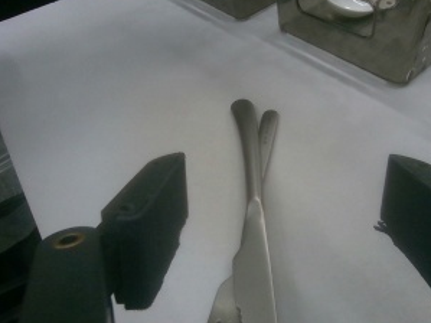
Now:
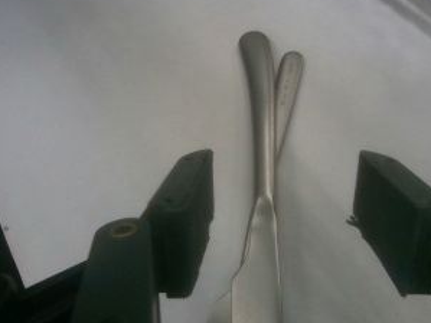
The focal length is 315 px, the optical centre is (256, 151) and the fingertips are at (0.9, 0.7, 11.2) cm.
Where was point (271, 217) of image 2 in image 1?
[260, 212]
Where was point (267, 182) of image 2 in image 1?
[256, 190]
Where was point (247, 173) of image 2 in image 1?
[240, 190]
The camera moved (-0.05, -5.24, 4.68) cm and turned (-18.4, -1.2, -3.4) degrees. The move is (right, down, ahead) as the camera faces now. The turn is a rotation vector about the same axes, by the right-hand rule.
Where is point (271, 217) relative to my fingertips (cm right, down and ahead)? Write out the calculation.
In image 1: (260, 212)
Lens distortion: small
Without the rotation = (260, 212) rotated by (18.4, 1.2, 3.4) degrees = (266, 110)
Parallax in y = 110 - 217 = -107 px
Pixels from centre = 110 - 151 = -41 px
Depth = (focal length * move down - pixels from centre * move ahead) / parallax = (315 * (-5.24) - (-41) * 4.68) / (-107) = (-1650.6 - (-191.88)) / (-107) = -1458.72 / (-107) = 13.6 cm
Right of the camera = (x - centre x) * depth / focal length = (271 - 256) * 13.6 / 315 = 0.6 cm
Down from the camera = (y - centre y) * depth / focal length = (217 - 151) * 13.6 / 315 = 2.8 cm
From the fingertips = (right, down, depth) - fingertips = (0.6, 2.8, 13.6) - (0.9, 0.7, 11.2) = (-0.3, 2.1, 2.4) cm
Between the fingers? no
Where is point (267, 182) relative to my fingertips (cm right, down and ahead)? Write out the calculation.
In image 1: (256, 190)
Lens distortion: small
Without the rotation = (256, 190) rotated by (18.4, 1.2, 3.4) degrees = (263, 88)
Parallax in y = 88 - 182 = -94 px
Pixels from centre = 88 - 151 = -63 px
Depth = (focal length * move down - pixels from centre * move ahead) / parallax = (315 * (-5.24) - (-63) * 4.68) / (-94) = (-1650.6 - (-294.84)) / (-94) = -1355.76 / (-94) = 14.4 cm
Right of the camera = (x - centre x) * depth / focal length = (267 - 256) * 14.4 / 315 = 0.5 cm
Down from the camera = (y - centre y) * depth / focal length = (182 - 151) * 14.4 / 315 = 1.4 cm
From the fingertips = (right, down, depth) - fingertips = (0.5, 1.4, 14.4) - (0.9, 0.7, 11.2) = (-0.4, 0.7, 3.2) cm
Between the fingers? no
